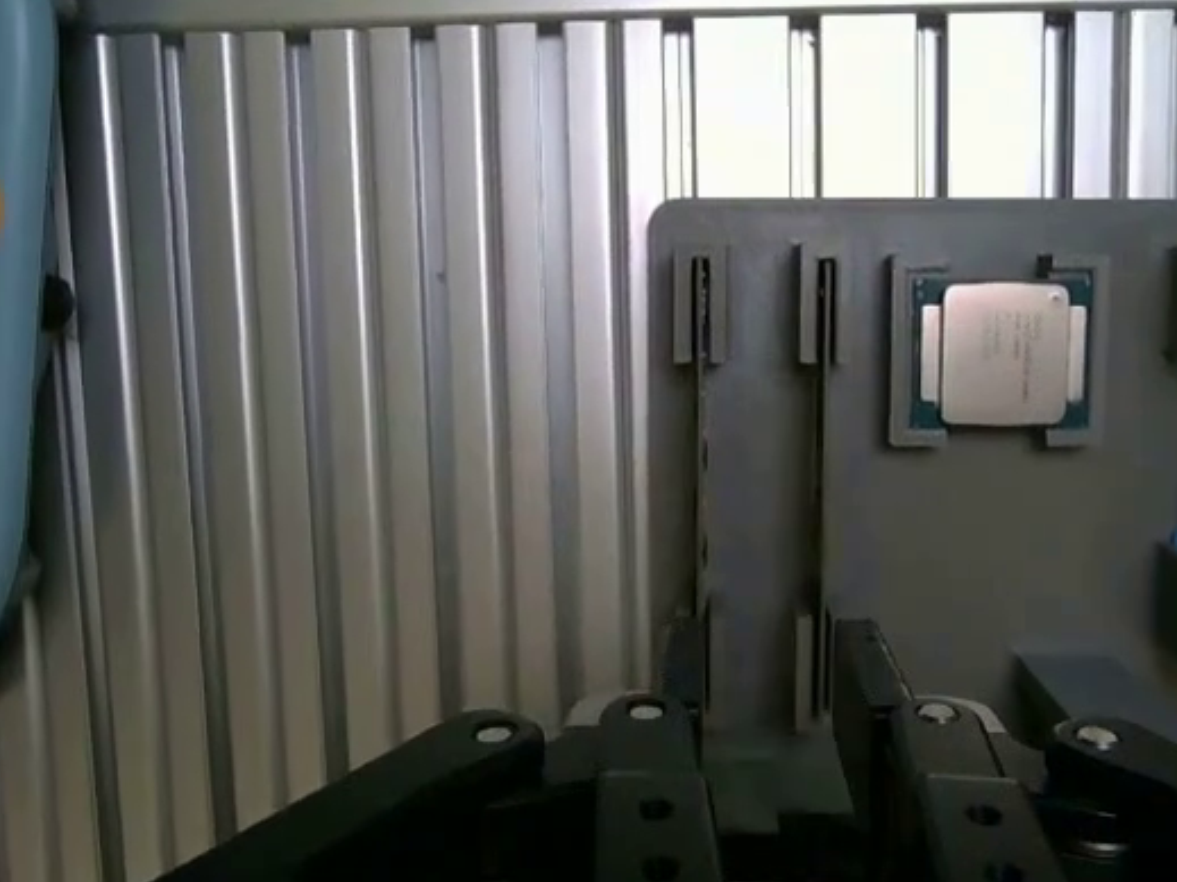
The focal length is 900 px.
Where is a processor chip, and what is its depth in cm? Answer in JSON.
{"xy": [1008, 357], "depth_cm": 26.3}
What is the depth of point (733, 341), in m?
0.279
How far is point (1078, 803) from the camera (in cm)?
9.6
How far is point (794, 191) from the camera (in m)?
0.283
